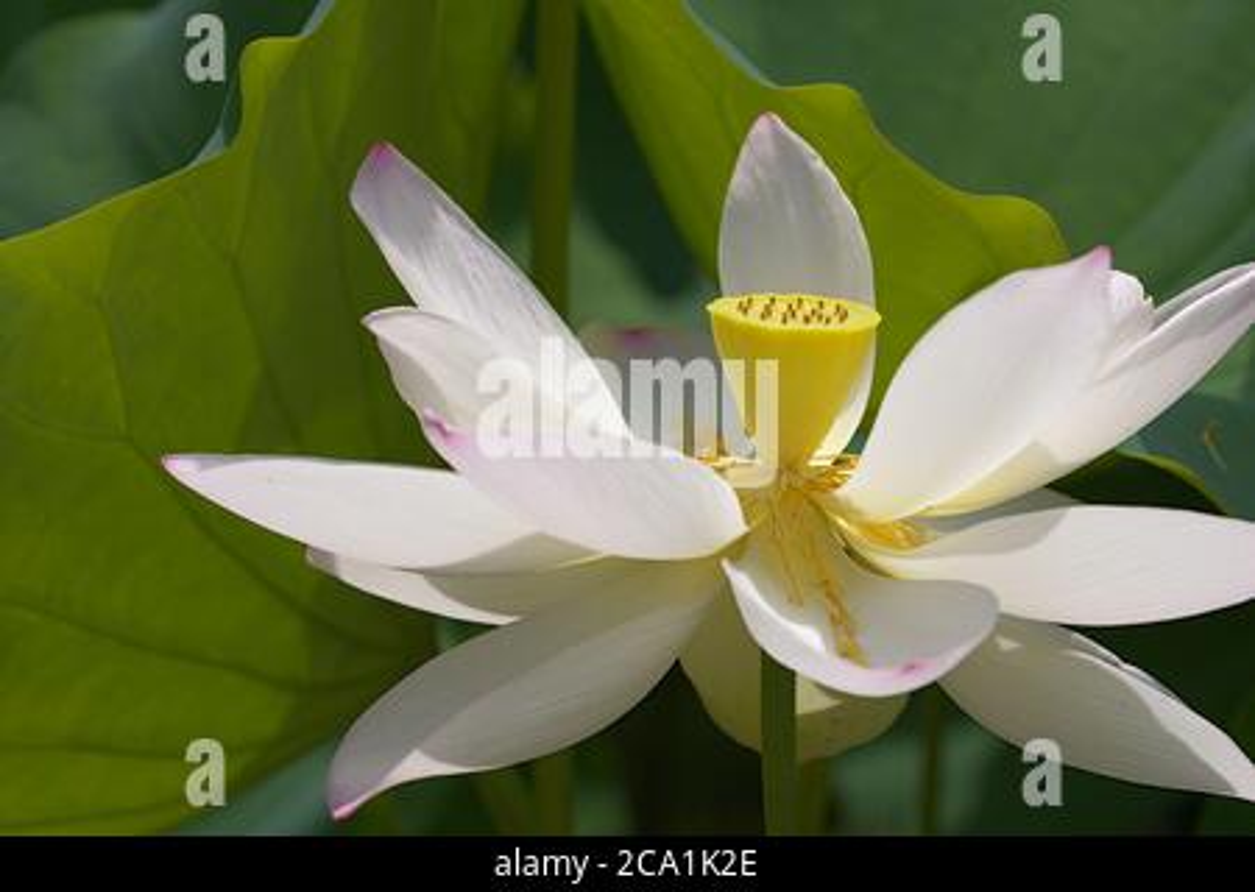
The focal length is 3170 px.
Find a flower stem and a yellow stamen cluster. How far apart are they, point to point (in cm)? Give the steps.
Flower stem: at (779, 748), depth ≈ 56.1 cm
Yellow stamen cluster: at (810, 564), depth ≈ 56.6 cm
Gap in the image plane ≈ 3.3 cm
Depth gap = 56.6 − 56.1 = 0.5 cm
Total distance = √(gap in the image plane² + depth gap²) = √(3.3² + 0.5²) = 3.3 cm
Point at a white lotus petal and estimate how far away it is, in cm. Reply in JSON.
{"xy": [366, 511], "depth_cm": 54.2}
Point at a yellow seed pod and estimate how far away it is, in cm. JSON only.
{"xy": [790, 366], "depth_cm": 57.2}
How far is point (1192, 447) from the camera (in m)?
0.69
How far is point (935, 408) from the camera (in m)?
0.54
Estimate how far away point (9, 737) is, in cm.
66.4
